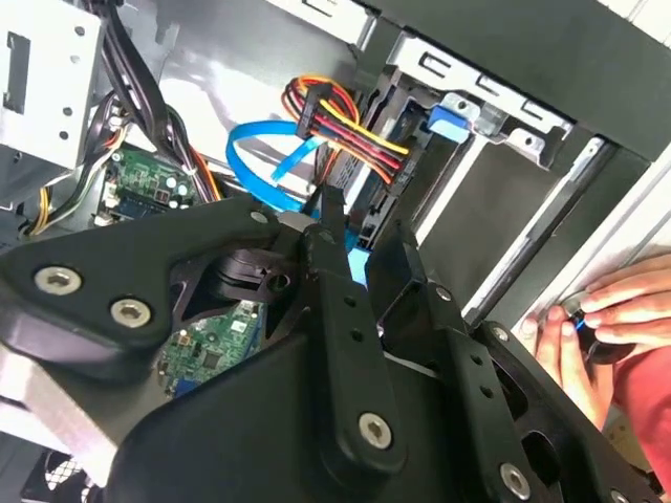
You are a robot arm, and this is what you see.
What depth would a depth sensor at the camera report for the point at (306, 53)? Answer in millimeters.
303
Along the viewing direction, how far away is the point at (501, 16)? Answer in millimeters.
143
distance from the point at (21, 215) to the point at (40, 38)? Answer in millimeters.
254
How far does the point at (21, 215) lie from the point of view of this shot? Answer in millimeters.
342
